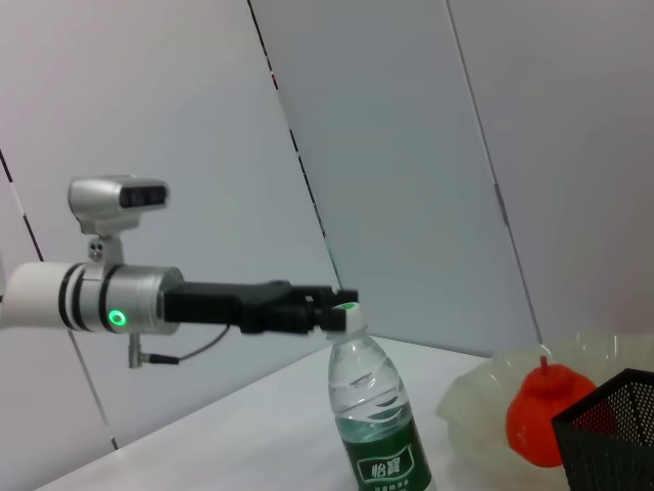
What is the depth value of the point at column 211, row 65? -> It's 0.921 m away.
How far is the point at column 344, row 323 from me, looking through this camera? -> Maybe 0.460 m.
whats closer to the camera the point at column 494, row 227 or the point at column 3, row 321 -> The point at column 3, row 321 is closest.
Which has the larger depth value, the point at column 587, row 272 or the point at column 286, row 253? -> The point at column 286, row 253, by depth.
